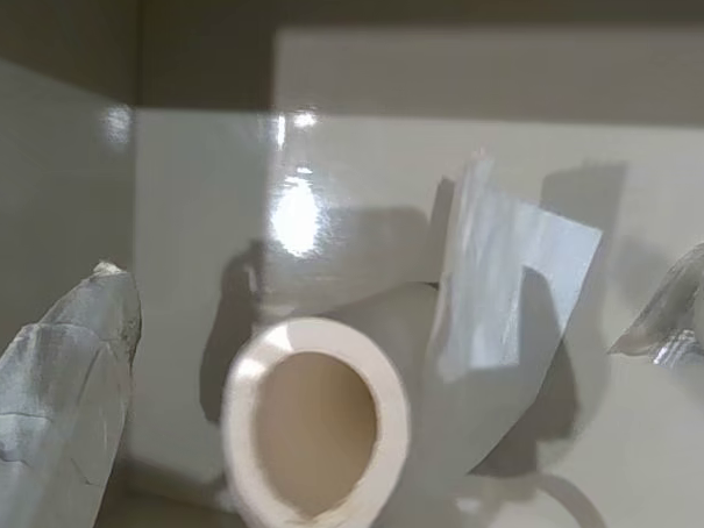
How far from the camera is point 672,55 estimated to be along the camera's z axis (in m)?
0.26

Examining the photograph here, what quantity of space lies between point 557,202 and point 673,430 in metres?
0.09

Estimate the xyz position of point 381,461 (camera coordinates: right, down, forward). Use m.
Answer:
(0.007, 0.050, 0.189)

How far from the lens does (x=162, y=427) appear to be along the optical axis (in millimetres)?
331

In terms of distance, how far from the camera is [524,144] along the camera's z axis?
277 millimetres

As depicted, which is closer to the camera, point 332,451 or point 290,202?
point 332,451

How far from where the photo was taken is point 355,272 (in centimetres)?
30.0

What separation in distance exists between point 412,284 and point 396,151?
5.2 centimetres

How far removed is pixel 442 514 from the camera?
0.956ft

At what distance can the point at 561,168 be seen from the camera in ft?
0.90

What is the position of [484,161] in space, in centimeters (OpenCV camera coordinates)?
(4.8, -3.7, 27.8)

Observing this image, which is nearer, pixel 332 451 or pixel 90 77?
pixel 332 451

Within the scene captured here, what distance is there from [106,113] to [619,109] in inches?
7.78

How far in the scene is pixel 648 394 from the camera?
267 millimetres

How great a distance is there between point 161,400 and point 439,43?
0.19 m

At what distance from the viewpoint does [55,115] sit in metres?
0.28

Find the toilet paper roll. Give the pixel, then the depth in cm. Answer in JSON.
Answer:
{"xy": [410, 366], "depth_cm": 20.1}
